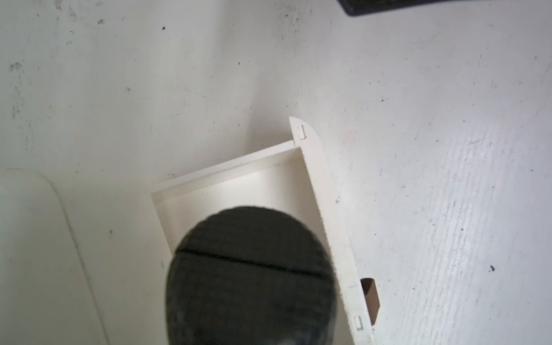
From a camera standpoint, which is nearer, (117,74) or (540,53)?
(540,53)

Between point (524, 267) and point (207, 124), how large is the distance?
0.298 metres

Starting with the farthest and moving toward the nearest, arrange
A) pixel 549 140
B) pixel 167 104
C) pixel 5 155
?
pixel 5 155
pixel 167 104
pixel 549 140

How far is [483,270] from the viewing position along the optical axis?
23.9 centimetres

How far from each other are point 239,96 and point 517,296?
0.287m

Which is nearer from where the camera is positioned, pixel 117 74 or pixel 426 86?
pixel 426 86

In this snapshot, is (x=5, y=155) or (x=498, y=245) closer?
(x=498, y=245)

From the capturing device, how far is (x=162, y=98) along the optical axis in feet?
0.959

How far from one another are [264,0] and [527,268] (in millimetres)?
312

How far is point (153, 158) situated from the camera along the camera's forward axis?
0.958ft

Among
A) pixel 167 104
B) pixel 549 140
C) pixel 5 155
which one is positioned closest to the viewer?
pixel 549 140

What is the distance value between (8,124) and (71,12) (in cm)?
15.4

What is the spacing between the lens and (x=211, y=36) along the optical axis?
0.932ft

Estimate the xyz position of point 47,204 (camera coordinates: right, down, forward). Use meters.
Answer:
(-0.100, 0.013, 0.112)

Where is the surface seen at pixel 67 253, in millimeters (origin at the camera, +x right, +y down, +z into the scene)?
(-90, 33, 110)

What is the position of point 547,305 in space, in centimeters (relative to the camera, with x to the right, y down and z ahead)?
(21.5, 10.0, 23.2)

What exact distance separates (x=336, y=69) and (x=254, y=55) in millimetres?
79

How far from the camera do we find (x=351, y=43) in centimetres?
26.2

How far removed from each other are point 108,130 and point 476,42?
356mm

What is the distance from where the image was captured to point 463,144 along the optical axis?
0.803ft

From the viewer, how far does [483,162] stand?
0.242 metres

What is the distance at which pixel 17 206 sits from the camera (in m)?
0.100

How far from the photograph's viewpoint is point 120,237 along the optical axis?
0.470ft
